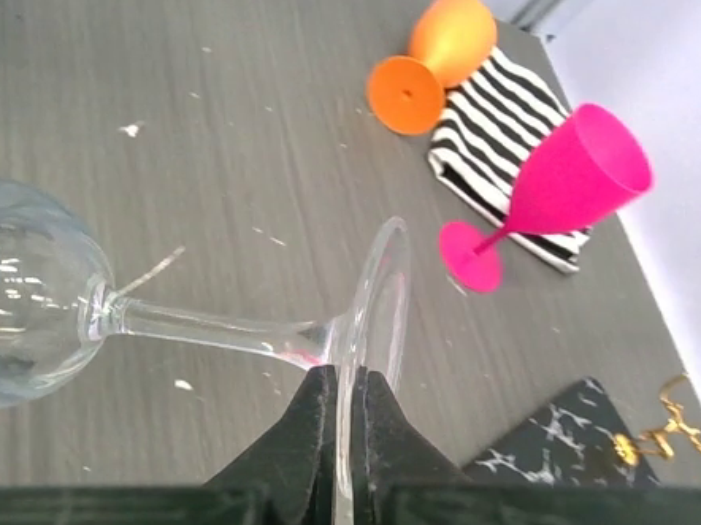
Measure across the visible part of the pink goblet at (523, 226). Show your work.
True size ≈ 18.2 cm
Opposite edges: (461, 282), (630, 133)
Size in the image = sqrt((630 - 461)^2 + (282 - 133)^2) = 225 px
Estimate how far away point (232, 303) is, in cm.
41.8
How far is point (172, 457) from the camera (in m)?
0.351
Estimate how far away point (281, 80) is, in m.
0.546
